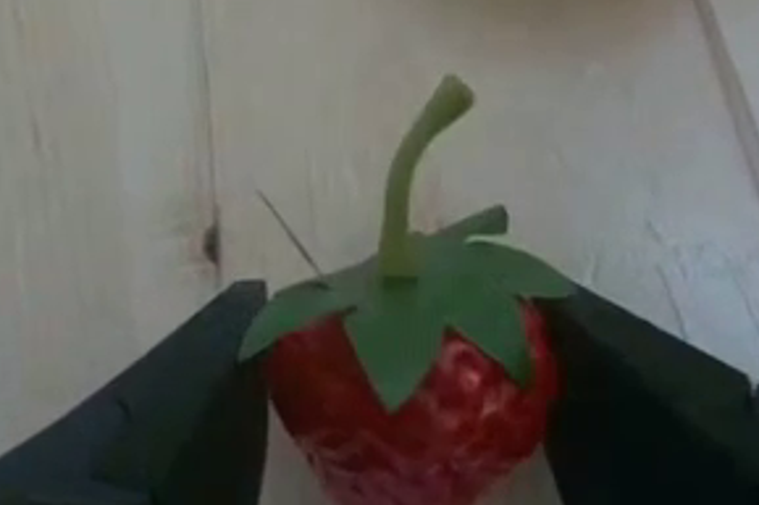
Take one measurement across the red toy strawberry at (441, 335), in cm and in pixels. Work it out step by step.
Physical size ≈ 2.6 cm
Opposite edges: (354, 266), (546, 418)
Size in the image = sqrt((546 - 354)^2 + (418 - 266)^2) = 245 px
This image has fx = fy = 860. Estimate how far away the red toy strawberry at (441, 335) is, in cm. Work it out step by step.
Distance from the camera = focal length * physical size / size in the image = 860 * 2.6 / 245 = 9.1 cm
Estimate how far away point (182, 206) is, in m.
0.127
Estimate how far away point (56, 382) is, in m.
0.122
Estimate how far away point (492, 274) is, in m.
0.096
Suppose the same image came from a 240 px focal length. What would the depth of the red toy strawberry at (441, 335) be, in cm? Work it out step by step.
Distance from the camera = focal length * physical size / size in the image = 240 * 2.6 / 245 = 2.5 cm
